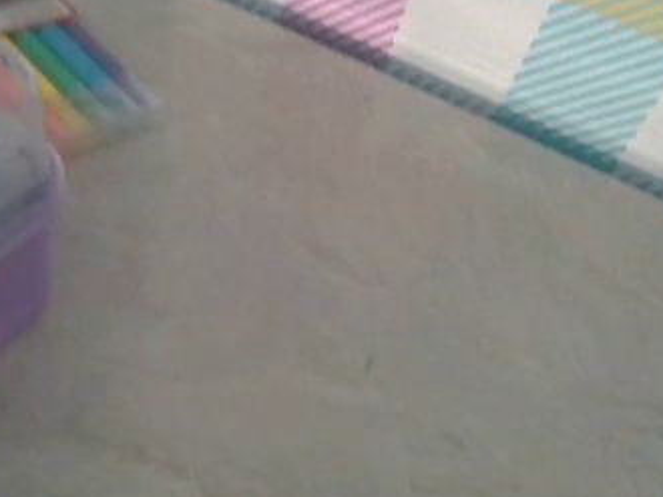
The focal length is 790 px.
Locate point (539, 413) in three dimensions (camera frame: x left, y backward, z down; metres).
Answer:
(-0.099, -0.385, 0.080)

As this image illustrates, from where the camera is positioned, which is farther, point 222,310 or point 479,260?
point 479,260

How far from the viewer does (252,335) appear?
1.225ft

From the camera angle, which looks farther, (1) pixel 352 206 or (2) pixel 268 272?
(1) pixel 352 206

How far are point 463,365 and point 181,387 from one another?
0.461 feet

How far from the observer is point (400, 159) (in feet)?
1.623

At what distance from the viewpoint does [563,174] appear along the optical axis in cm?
52.7

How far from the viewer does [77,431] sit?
0.315m

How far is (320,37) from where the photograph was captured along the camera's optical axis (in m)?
0.595

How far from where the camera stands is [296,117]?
1.636ft

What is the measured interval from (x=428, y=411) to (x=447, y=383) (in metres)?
0.021

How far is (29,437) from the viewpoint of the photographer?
0.307 metres

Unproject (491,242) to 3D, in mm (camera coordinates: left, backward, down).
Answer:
(-90, -463, -3)

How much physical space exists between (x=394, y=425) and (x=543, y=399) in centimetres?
8.2

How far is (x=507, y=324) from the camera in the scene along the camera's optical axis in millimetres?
421

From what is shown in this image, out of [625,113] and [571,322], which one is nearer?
[571,322]

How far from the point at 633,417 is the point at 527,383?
0.055 m

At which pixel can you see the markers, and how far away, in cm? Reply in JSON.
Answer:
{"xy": [51, 63], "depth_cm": 45.2}
